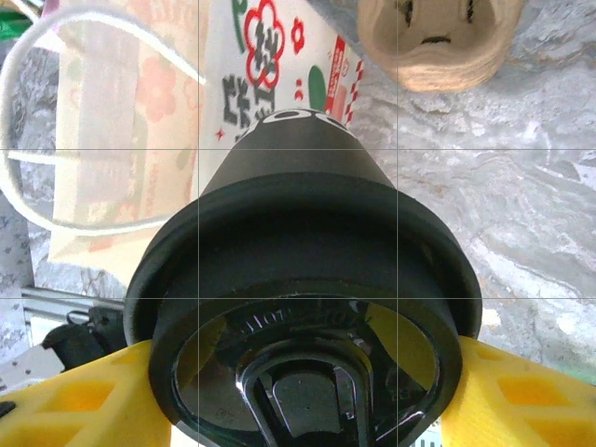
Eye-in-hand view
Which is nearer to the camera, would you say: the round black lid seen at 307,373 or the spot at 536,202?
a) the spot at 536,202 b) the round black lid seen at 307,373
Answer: b)
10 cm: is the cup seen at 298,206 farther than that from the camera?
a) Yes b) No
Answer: b)
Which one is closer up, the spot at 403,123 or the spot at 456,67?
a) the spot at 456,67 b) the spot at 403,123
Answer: a)
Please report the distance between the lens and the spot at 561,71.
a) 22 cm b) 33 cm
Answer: b)
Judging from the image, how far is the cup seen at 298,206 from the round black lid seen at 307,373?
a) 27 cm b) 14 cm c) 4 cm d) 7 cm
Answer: c)
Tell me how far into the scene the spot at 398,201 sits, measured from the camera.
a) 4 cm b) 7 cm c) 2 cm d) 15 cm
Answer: b)
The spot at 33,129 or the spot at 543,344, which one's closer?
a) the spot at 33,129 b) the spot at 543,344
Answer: b)
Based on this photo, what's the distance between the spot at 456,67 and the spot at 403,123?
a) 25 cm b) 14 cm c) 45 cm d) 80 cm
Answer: b)
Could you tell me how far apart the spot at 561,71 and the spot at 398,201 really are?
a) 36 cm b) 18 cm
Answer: a)
